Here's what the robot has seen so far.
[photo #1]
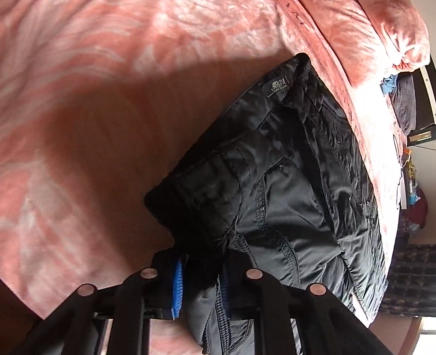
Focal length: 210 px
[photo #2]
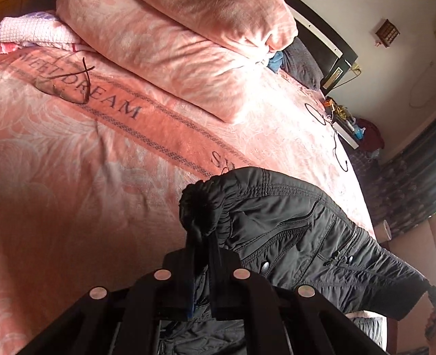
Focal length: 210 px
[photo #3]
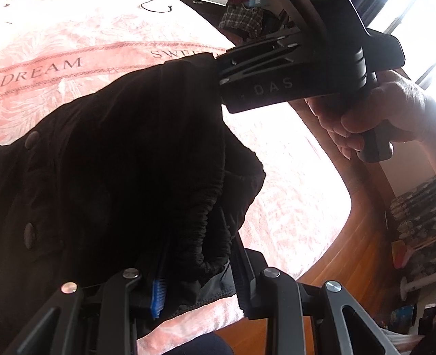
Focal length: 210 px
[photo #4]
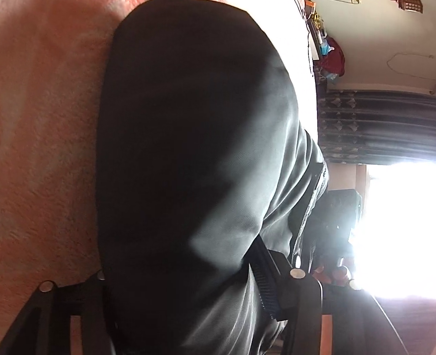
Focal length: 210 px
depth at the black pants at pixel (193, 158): 0.069 m
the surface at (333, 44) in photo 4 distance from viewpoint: 1.488 m
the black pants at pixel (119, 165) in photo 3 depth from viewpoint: 0.113 m
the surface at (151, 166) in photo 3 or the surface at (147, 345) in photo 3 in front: the surface at (151, 166) in photo 3
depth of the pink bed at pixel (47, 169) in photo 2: 0.235 m
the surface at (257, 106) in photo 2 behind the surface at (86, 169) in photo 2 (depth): 0.439 m
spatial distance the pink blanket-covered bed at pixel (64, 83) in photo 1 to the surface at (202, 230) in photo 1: 0.142 m
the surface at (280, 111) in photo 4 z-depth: 0.087 m
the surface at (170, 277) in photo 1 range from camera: 0.079 m
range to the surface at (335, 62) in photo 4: 1.566 m
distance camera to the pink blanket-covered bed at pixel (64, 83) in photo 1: 0.112 m
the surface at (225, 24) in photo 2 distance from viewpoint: 0.369 m
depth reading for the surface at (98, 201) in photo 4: 0.074 m
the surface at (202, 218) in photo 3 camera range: 0.097 m
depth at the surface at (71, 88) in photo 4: 0.068 m
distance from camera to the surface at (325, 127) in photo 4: 2.315 m
